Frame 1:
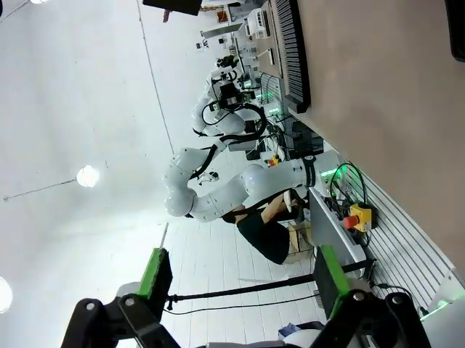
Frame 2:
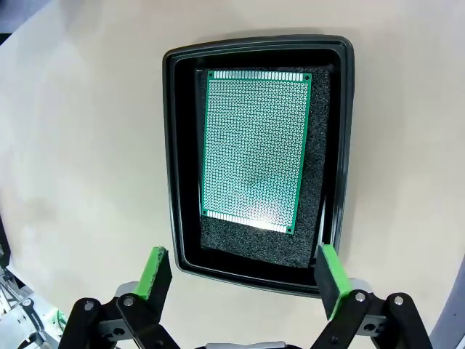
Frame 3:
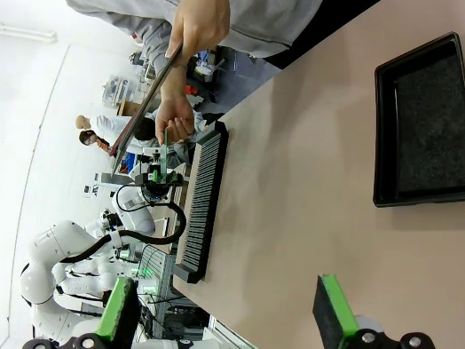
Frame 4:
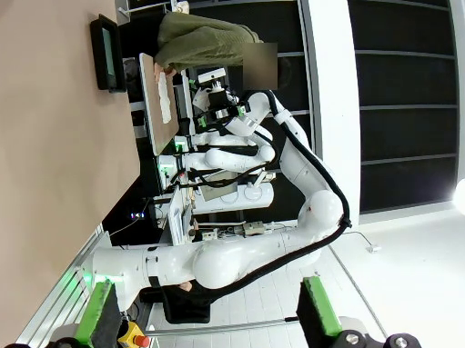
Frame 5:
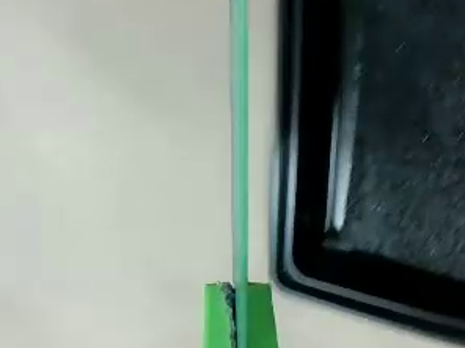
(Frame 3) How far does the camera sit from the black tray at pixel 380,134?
Roughly 0.37 m
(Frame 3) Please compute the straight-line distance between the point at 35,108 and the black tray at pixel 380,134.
Roughly 5.80 m
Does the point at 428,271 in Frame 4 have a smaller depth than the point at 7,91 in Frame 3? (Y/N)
Y
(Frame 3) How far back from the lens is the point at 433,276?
Roughly 0.28 m
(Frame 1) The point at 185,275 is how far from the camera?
Roughly 3.43 m
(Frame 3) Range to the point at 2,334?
Roughly 3.89 m
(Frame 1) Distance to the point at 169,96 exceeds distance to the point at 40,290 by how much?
Roughly 1.82 m
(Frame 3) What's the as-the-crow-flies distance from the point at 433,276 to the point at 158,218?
Roughly 2.25 m
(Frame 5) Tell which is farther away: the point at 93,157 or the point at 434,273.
The point at 93,157
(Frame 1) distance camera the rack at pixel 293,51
Roughly 0.75 m
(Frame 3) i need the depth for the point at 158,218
Roughly 2.37 m
